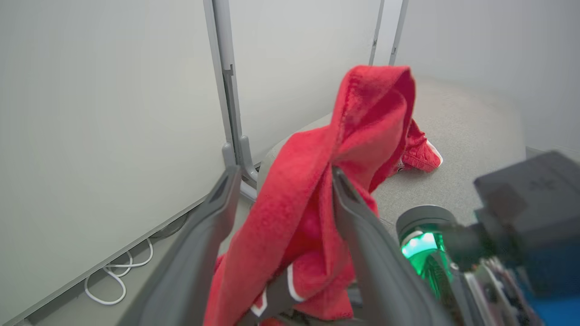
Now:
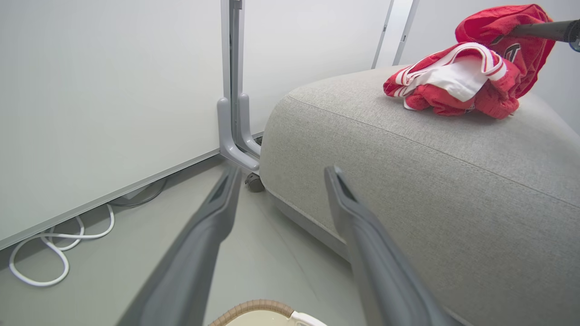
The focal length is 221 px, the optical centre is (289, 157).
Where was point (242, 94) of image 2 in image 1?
[242, 136]
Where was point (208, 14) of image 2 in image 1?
[206, 88]
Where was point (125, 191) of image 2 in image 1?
[159, 227]
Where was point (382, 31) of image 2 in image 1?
[372, 46]
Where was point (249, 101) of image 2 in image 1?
[249, 141]
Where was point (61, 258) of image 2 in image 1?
[119, 282]
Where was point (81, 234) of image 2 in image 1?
[131, 264]
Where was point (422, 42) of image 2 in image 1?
[410, 54]
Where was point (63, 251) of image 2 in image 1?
[120, 277]
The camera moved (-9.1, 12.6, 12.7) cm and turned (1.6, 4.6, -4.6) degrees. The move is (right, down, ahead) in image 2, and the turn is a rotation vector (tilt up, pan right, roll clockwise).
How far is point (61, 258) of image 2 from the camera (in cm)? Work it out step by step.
Same point in image 1: (119, 282)
Lens distortion: too large to triangulate
Depth ≈ 42.6 cm
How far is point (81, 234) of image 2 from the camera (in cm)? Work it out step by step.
Same point in image 1: (131, 264)
Lens distortion: too large to triangulate
Depth ≈ 47.3 cm
